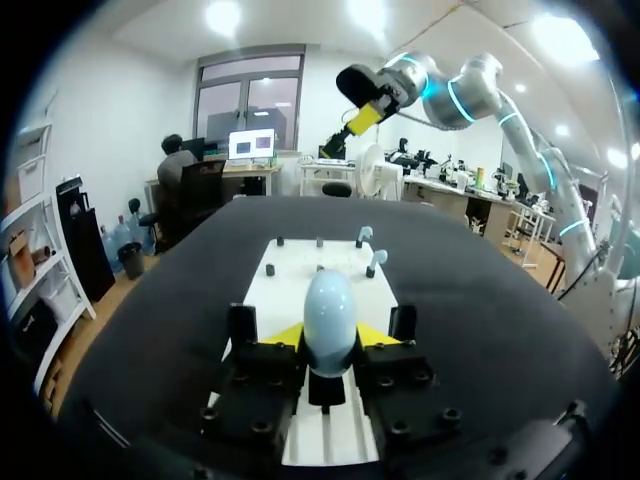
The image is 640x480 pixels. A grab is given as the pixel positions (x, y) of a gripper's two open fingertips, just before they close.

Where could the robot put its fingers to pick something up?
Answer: [[351, 262], [399, 278]]

